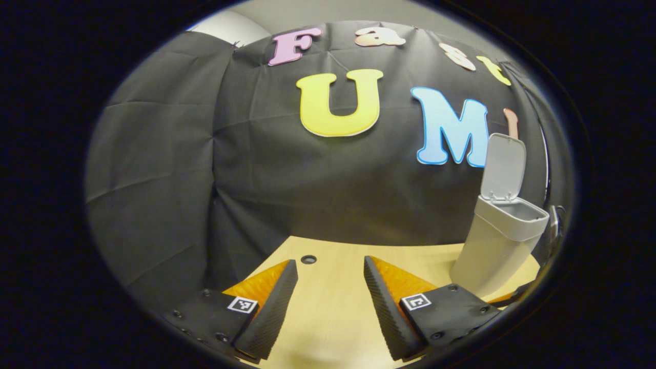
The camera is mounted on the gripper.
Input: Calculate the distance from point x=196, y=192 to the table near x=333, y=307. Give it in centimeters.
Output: Approximately 80.1 cm.
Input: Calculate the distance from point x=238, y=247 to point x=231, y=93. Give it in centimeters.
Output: Approximately 100.4 cm.
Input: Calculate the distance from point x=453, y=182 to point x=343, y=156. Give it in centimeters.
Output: Approximately 43.7 cm.
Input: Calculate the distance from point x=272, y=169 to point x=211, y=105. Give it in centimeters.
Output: Approximately 61.0 cm.
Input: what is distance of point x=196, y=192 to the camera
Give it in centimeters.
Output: Approximately 62.1 cm.
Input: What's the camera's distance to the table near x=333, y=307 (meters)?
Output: Approximately 0.317 m.
